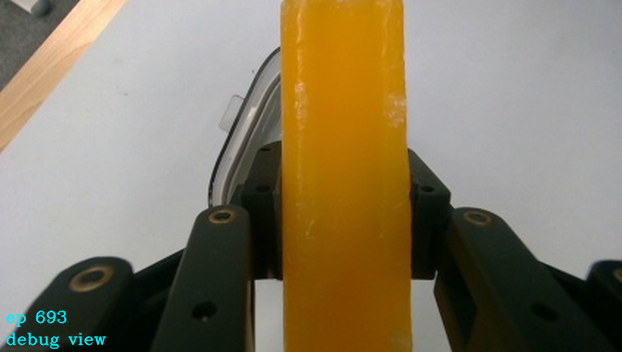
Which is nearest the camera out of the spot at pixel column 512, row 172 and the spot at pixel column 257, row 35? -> the spot at pixel column 512, row 172
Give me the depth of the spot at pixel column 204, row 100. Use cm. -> about 23.9 cm
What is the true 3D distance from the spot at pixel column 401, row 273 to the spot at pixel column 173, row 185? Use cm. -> about 19.3 cm
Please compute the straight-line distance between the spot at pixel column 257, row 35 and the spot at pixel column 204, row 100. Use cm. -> about 6.6 cm
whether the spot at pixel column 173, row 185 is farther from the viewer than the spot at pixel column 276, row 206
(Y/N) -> Y
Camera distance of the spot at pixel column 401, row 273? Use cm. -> about 7.7 cm
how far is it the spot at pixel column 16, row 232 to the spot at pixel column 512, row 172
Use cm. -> about 34.8 cm
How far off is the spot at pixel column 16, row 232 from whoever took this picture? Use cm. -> about 22.7 cm
